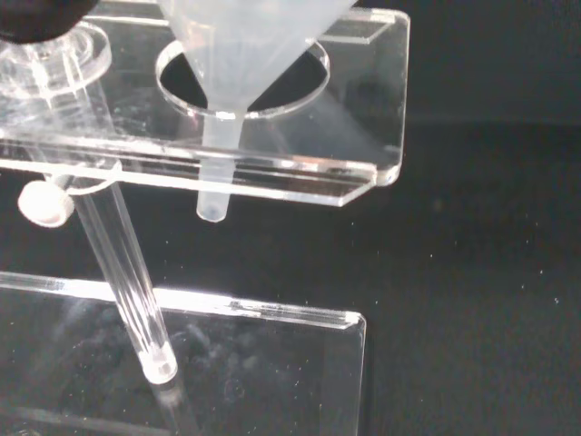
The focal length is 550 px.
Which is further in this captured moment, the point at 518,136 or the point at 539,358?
the point at 518,136

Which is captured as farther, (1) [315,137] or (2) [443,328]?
(2) [443,328]

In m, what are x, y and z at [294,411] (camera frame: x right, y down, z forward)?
(0.001, 0.091, 0.265)

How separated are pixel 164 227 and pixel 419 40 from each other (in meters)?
0.308

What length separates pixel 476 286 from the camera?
0.318 metres

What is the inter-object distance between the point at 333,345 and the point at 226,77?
20.0 centimetres

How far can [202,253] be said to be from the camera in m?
0.341

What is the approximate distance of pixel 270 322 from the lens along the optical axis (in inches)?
11.84

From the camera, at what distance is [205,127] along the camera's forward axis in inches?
5.01

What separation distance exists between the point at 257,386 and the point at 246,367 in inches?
0.47

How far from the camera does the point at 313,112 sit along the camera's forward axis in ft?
0.431

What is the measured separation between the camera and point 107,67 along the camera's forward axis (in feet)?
0.482

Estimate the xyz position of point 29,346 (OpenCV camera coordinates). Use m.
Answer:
(-0.138, 0.067, 0.294)

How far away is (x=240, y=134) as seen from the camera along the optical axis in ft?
0.411

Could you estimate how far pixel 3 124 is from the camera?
13.0 cm

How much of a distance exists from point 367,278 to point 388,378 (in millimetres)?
64

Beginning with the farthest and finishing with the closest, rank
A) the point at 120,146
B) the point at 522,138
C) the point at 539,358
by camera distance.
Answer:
the point at 522,138 → the point at 539,358 → the point at 120,146

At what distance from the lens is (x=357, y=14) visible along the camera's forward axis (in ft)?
0.546

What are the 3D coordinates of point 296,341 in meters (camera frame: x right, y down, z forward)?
(0.002, 0.064, 0.292)

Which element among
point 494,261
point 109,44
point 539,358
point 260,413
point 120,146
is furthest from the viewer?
point 494,261

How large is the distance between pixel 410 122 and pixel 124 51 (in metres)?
0.310

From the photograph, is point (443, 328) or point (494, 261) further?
point (494, 261)

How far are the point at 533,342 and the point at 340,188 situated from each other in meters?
0.218
